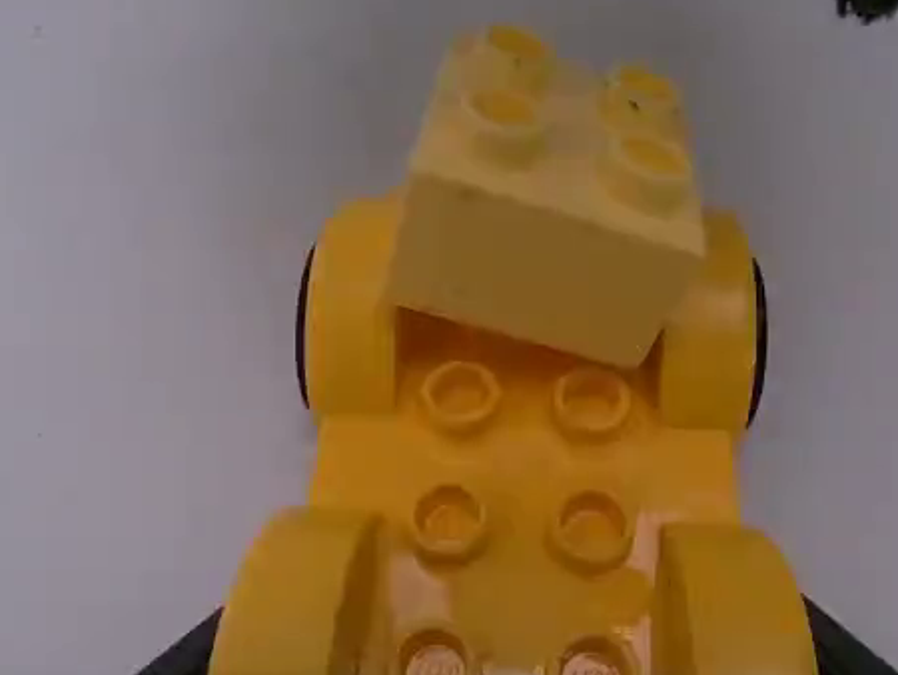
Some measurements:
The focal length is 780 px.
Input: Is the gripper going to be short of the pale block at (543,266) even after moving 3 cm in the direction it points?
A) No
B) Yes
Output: A
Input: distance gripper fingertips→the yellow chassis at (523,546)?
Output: 1.5 cm
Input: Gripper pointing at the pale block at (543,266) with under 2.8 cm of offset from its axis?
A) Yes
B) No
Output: B
